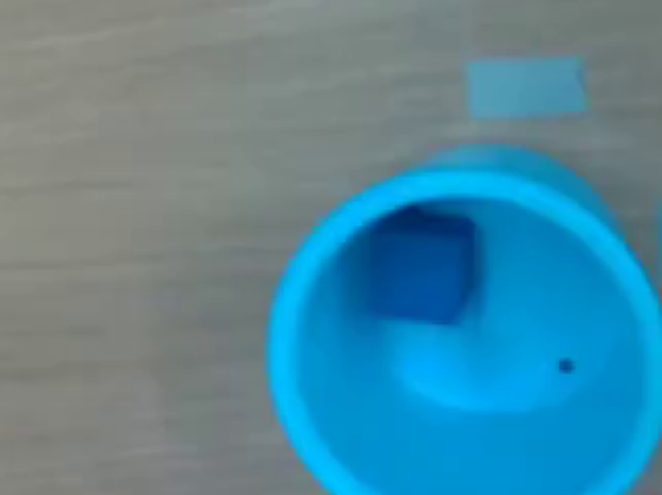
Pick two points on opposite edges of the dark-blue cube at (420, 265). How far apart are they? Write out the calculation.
Physical span ≈ 3.0 cm
Edge pixels: (369, 265), (475, 265)
Apparent span = 475 − 369 = 106 px
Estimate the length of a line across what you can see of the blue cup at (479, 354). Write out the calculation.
Physical span ≈ 10.0 cm
Edge pixels: (294, 447), (643, 273)
Apparent span = √((643 − 294)² + (447 − 273)²) = 390 px
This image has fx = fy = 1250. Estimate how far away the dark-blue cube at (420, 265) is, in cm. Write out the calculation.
Depth = focal length × physical span / apparent span = 1250 × 3.0 / 106 = 35.4 cm
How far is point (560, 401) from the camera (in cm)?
37.0
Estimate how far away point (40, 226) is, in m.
0.390
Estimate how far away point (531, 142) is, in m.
0.365
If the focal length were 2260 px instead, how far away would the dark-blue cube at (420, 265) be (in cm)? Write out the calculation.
Depth = focal length × physical span / apparent span = 2260 × 3.0 / 106 = 64.0 cm
